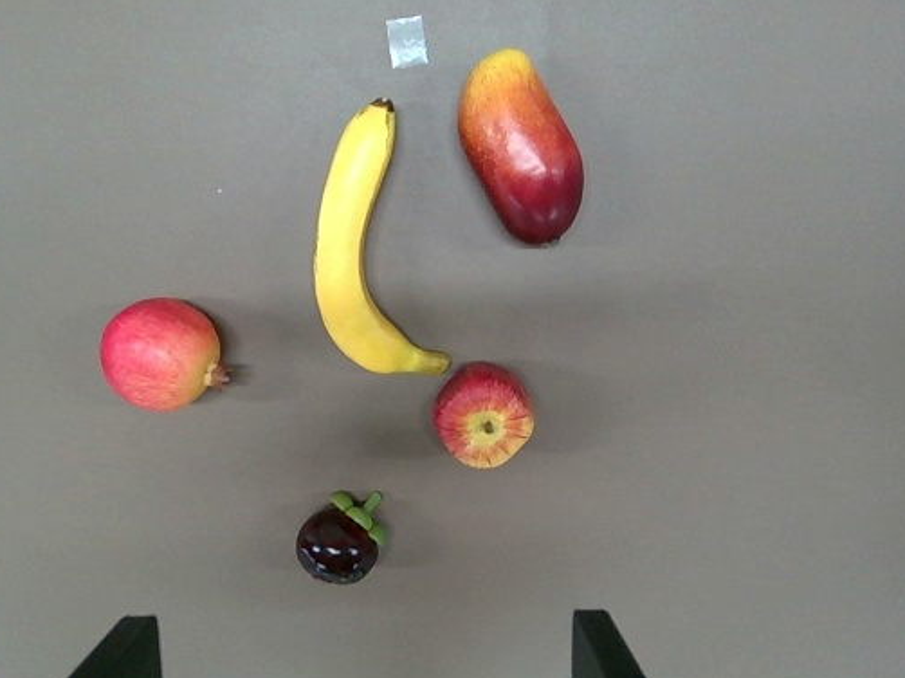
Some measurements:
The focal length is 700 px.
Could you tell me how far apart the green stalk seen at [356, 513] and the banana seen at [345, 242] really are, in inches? 7.9 inches
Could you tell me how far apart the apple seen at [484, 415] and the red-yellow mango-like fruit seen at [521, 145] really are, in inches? 6.8 inches
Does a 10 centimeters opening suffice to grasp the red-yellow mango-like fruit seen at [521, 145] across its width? yes
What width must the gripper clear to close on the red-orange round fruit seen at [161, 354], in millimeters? 79 millimeters
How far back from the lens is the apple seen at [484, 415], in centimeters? 46.3 centimeters
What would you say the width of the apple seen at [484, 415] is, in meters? 0.066 meters
